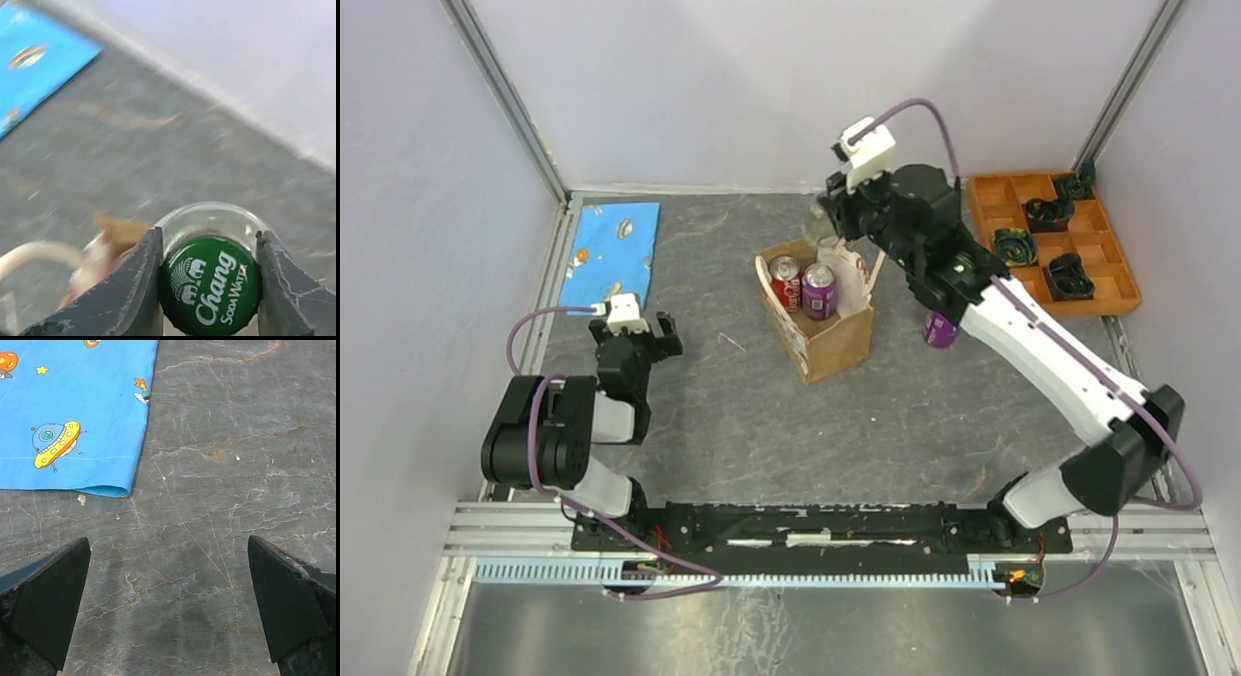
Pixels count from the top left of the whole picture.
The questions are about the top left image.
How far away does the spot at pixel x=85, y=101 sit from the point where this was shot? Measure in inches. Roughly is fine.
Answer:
26 inches
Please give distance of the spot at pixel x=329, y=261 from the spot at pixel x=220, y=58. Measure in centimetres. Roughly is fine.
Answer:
30 centimetres
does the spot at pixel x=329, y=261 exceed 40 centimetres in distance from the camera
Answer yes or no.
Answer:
yes
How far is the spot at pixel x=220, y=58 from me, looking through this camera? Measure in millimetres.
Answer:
622 millimetres
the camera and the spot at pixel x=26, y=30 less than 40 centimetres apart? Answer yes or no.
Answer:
no
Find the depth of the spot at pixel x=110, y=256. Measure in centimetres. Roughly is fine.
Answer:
41 centimetres
